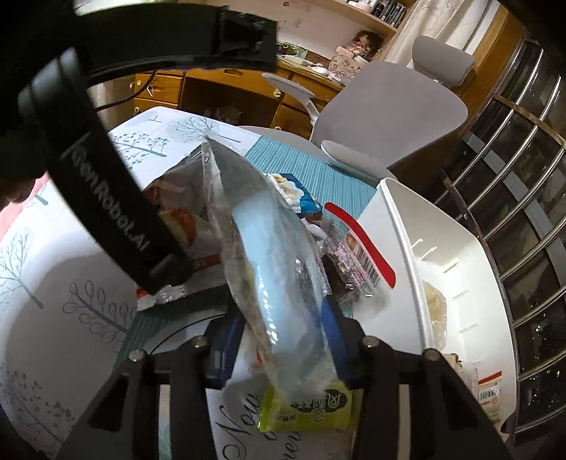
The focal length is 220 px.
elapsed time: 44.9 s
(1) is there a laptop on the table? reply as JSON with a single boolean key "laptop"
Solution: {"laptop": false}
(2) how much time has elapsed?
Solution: The elapsed time is 44.9 s.
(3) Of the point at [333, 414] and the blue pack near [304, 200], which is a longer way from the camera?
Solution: the blue pack near [304, 200]
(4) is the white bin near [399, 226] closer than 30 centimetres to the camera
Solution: yes
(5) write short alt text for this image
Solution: A black gripper over a patterned tablecloth with shiny snack packs and a white bin, with an office chair behind.
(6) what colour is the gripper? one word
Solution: Black
